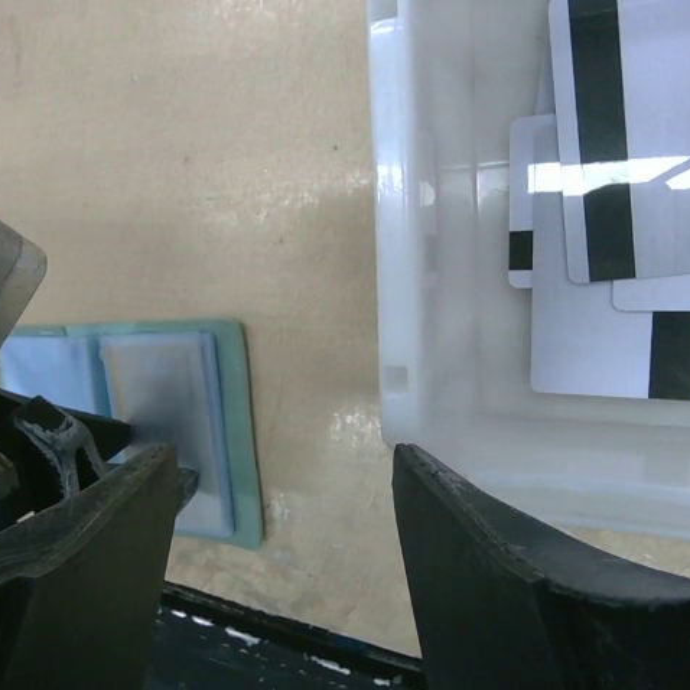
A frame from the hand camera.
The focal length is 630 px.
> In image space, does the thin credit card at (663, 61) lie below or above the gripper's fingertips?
Above
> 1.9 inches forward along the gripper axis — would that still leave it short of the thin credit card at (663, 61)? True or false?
True
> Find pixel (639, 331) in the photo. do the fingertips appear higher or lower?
Lower
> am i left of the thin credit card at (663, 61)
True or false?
True
